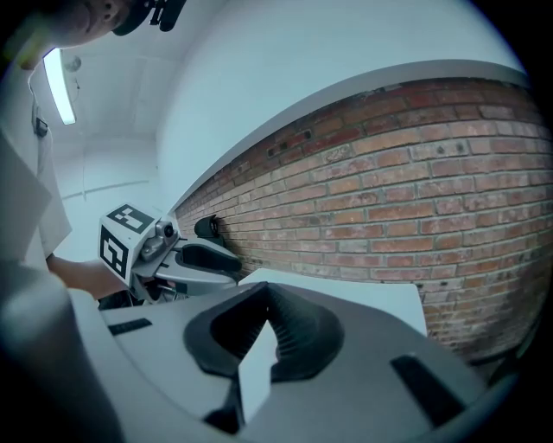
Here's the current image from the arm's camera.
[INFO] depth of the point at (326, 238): 50.7 cm
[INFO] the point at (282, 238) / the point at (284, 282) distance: 21.7 cm
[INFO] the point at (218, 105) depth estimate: 50.7 cm
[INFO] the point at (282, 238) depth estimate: 64.7 cm
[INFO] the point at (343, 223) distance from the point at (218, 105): 81.5 cm
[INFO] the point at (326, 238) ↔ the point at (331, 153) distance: 32.6 cm
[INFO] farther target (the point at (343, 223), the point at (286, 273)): the point at (286, 273)
